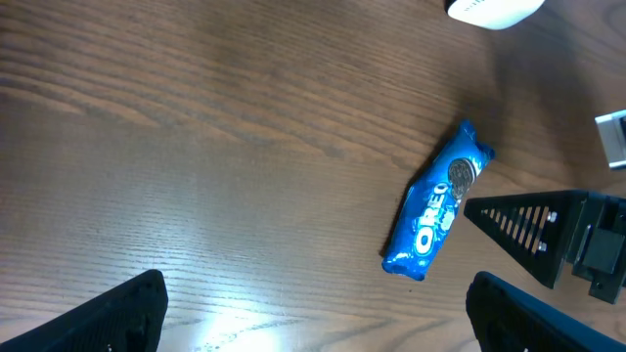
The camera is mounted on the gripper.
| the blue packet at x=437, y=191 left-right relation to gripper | right |
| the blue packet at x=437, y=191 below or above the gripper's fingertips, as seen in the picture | above |
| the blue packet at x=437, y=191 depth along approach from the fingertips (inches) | 9.2 |
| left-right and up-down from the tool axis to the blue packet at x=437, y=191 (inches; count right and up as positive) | [5.2, -3.7] |
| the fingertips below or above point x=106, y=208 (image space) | below |
